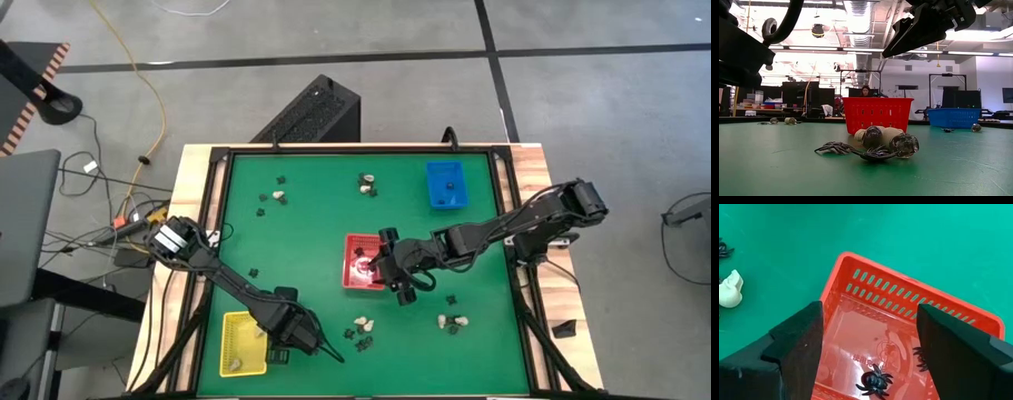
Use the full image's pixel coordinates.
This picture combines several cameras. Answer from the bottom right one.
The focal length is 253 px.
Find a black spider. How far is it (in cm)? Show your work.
Pixel: (876, 380)
Edge pixels: (862, 375), (885, 390)
Size in the image = sqrt((885 - 862)^2 + (390 - 375)^2) = 27 px
Physical size: about 2.4 cm
Distance = focal length * physical size / size in the image = 253 * 2.4 / 27 = 22.5 cm
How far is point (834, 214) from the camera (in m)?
0.298
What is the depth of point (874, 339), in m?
0.240
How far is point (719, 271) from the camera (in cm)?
23.6
